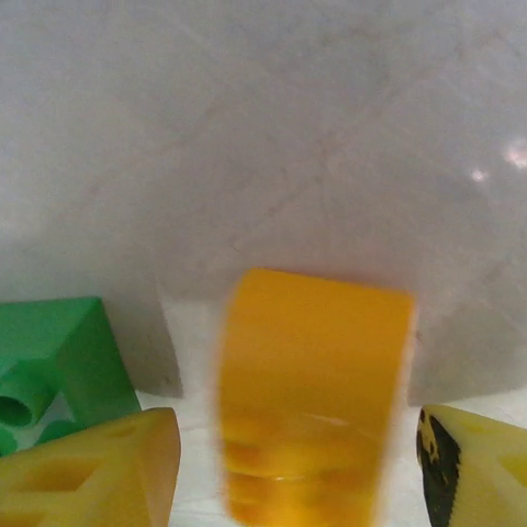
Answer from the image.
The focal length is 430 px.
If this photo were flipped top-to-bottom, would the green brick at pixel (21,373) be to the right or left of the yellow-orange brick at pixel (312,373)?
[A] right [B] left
[B]
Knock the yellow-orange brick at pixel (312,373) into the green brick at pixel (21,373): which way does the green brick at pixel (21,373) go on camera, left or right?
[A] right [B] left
[B]
